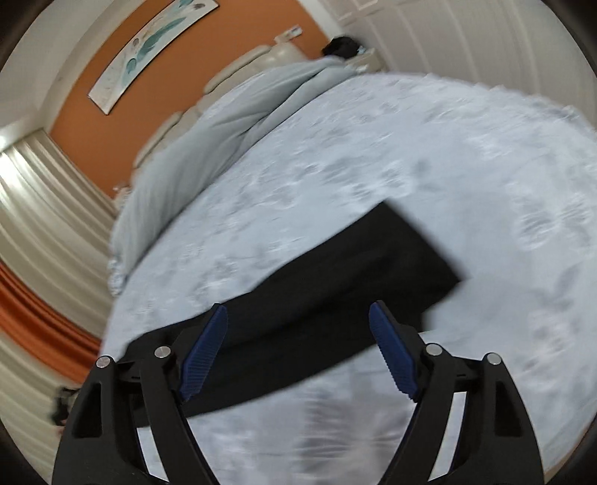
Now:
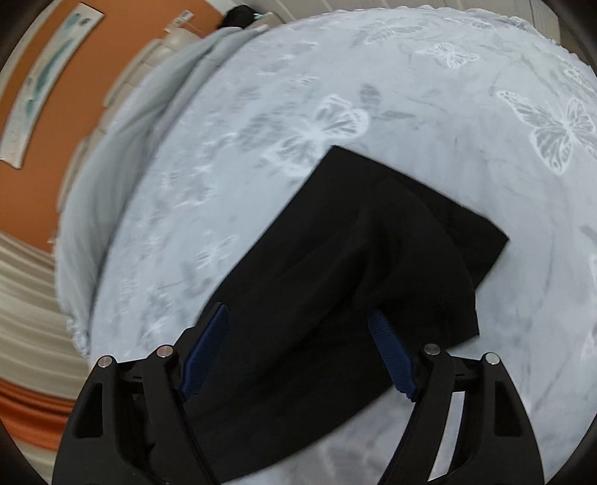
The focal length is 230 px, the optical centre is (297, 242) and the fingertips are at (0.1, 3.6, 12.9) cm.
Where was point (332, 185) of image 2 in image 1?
[374, 224]
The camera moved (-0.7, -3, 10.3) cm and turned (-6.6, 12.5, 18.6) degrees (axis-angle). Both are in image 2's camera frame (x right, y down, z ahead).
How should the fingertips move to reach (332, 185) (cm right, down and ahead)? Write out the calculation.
In image 1: (374, 224)
Lens distortion: too large to triangulate
Depth ≈ 17.1 cm
Right of the camera ≈ 2.7 cm
Down from the camera ≈ -4.4 cm
From the fingertips = (right, down, depth) - fingertips = (2.7, -4.4, 17.1) - (0.1, 3.6, 12.9) = (2.6, -8.0, 4.2) cm
If I closed now, would that point be between the fingertips? no
